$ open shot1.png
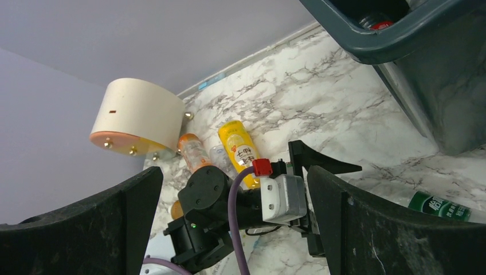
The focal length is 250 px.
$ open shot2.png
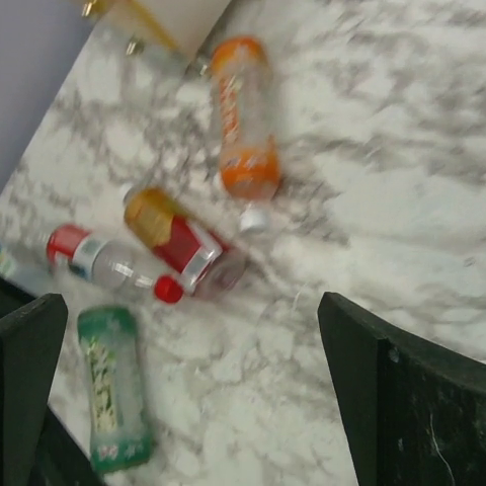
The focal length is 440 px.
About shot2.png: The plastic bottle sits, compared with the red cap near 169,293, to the right in the photo.
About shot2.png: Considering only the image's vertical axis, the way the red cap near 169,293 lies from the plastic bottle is down.
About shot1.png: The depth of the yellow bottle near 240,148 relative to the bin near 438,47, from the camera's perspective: farther.
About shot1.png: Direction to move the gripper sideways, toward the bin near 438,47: right.
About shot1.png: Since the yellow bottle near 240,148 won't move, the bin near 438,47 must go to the left in the image to meet it.
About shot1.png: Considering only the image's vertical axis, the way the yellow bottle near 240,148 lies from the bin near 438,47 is down.
